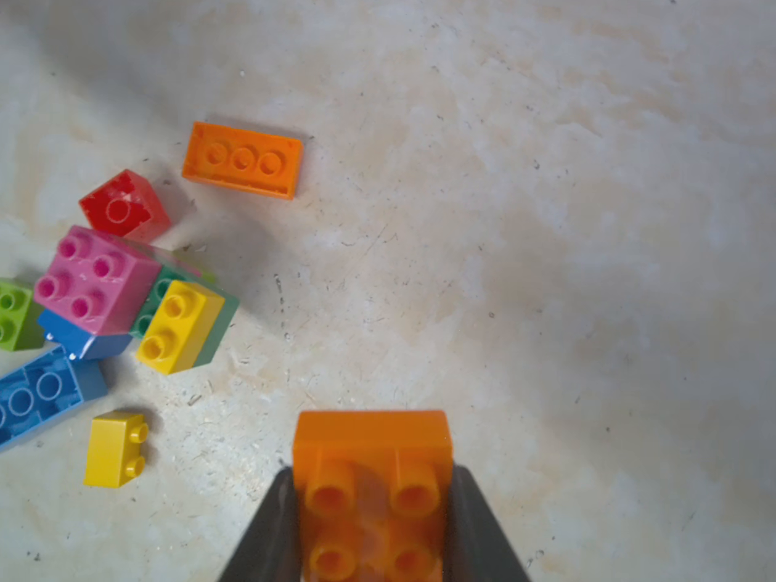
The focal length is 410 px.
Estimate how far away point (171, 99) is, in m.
0.254
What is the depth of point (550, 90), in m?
0.242
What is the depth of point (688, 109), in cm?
23.7
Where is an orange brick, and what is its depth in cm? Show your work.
Location: (242, 159)
Opposite edges: (188, 149), (299, 170)
Apparent size = sqrt((299 - 188)**2 + (170 - 149)**2) = 113 px
Real size ~ 6.5 cm
Distance from the camera = focal length * real size / apparent size = 410 * 6.5 / 113 = 23.6 cm
